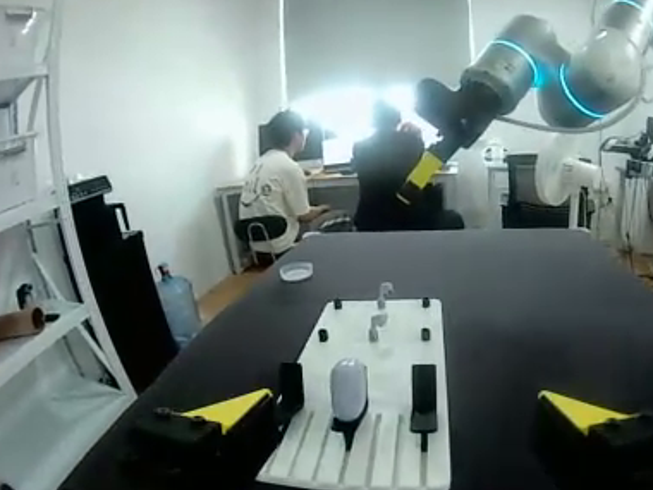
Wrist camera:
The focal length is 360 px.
Q1. Distance of the case located at (349,391) from the lens? Report lengths in meters. Answer in a sentence.
A1. The case located at (349,391) appears at a camera distance of 0.26 m.

Q2. Distance of pixel (323,466) from the lens? Report lengths in meters. Answer in a sentence.
A2. Pixel (323,466) appears at a camera distance of 0.24 m.

Q3. Distance of pixel (267,176) from the lens? Report lengths in meters. Answer in a sentence.
A3. Pixel (267,176) appears at a camera distance of 1.82 m.

Q4. Distance of pixel (286,184) from the lens? Report lengths in meters. Answer in a sentence.
A4. Pixel (286,184) appears at a camera distance of 1.83 m.

Q5. Distance of pixel (500,95) from the lens? Report lengths in meters. Answer in a sentence.
A5. Pixel (500,95) appears at a camera distance of 0.41 m.

Q6. Distance of pixel (528,181) from the lens? Report lengths in meters. Answer in a sentence.
A6. Pixel (528,181) appears at a camera distance of 1.60 m.

Q7. Any idea how far pixel (251,279) is from the case located at (349,391)? Report lengths in meters. Answer in a sentence.
A7. The estimated distance from the case located at (349,391) to pixel (251,279) is 2.44 m.

Q8. What distance separates pixel (323,466) from pixel (494,21)? Report lengths in meters. Answer in a sentence.
A8. Going straight from pixel (323,466) to pixel (494,21) covers 3.06 m.

